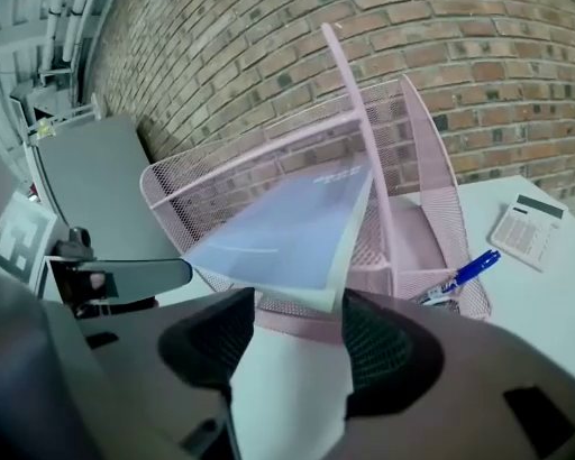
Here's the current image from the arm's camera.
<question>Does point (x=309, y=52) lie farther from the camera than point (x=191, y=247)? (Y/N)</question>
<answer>Y</answer>
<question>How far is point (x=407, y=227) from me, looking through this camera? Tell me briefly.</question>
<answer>From the lens, point (x=407, y=227) is about 303 millimetres away.</answer>
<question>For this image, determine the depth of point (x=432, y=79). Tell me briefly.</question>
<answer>Looking through the camera, point (x=432, y=79) is about 218 millimetres away.</answer>
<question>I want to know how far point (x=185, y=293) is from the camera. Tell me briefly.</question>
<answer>The picture puts point (x=185, y=293) at a depth of 471 millimetres.</answer>
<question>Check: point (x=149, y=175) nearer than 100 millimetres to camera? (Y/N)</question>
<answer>N</answer>
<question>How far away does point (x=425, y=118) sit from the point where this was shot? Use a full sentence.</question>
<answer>Relative to the camera, point (x=425, y=118) sits at a depth of 160 millimetres.</answer>
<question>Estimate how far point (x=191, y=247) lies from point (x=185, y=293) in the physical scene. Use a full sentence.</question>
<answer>The real-world distance between point (x=185, y=293) and point (x=191, y=247) is approximately 371 millimetres.</answer>
